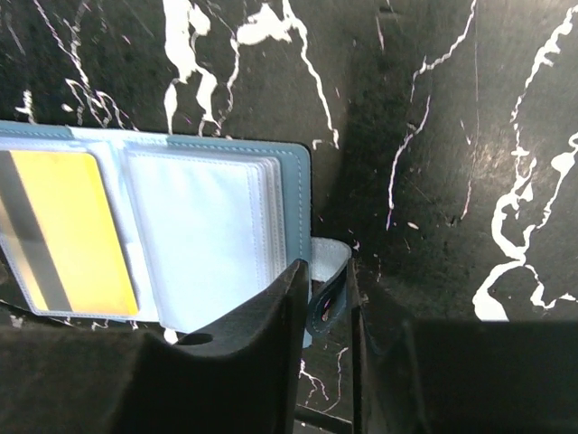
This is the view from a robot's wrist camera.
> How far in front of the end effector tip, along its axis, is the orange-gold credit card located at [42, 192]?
1.5 in
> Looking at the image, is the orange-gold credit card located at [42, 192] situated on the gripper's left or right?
left
